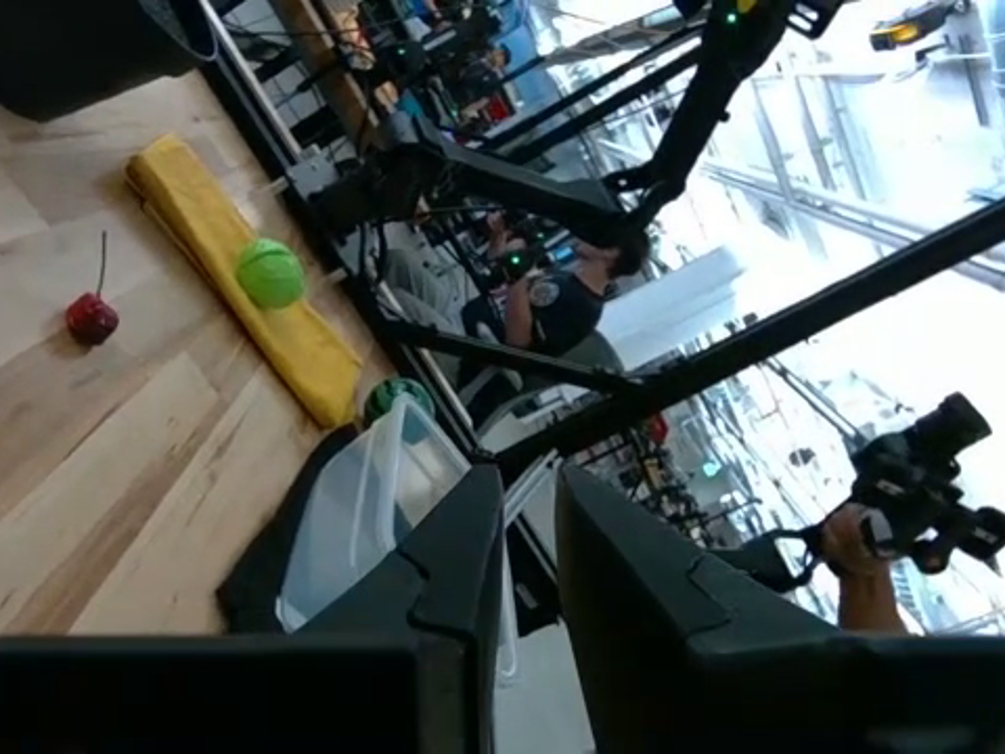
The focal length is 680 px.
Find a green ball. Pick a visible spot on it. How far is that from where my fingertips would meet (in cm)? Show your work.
Where the fingertips would meet: pixel (541, 502), depth ≈ 11.0 cm
Green ball: pixel (271, 275), depth ≈ 49.2 cm
Ahead = object depth - fingertip depth = 49.2 - 11.0 = 38.2 cm
Right of the fingertips ≈ -16.0 cm
Down from the fingertips ≈ -9.8 cm
Straight-line distance = √(ahead² + right² + down²) = √(38.2² + (-16.0)² + (-9.8)²) = 42.6 cm
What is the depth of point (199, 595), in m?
0.31
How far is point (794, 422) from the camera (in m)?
4.56
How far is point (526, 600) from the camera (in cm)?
96.9
